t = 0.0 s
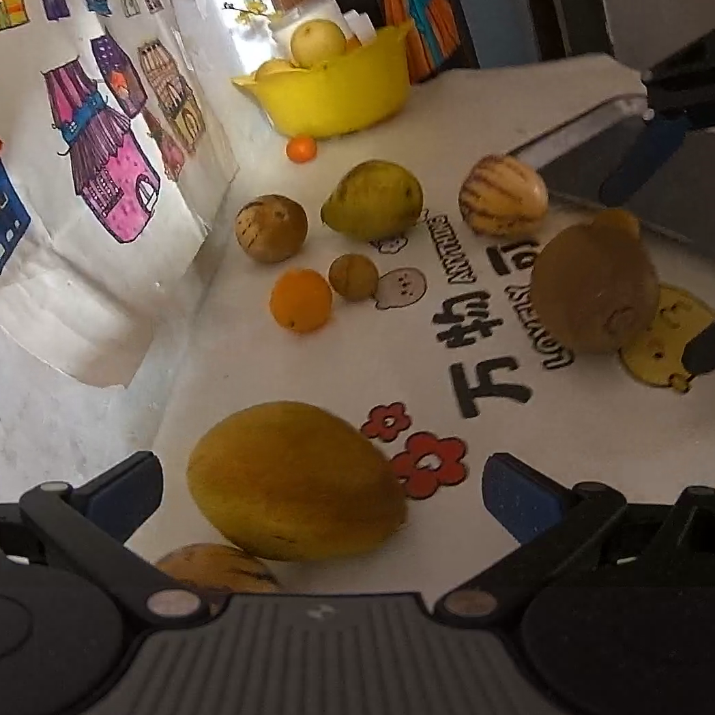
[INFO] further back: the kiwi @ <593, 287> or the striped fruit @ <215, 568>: The kiwi.
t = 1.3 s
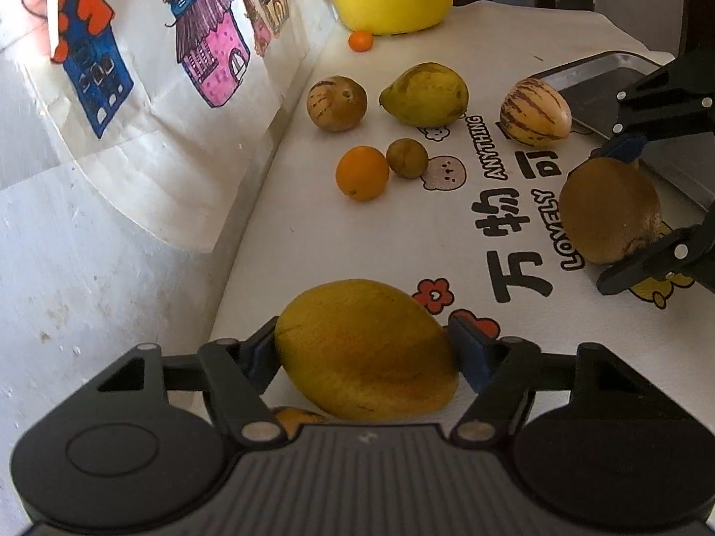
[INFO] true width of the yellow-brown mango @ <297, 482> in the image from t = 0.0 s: 0.069 m.
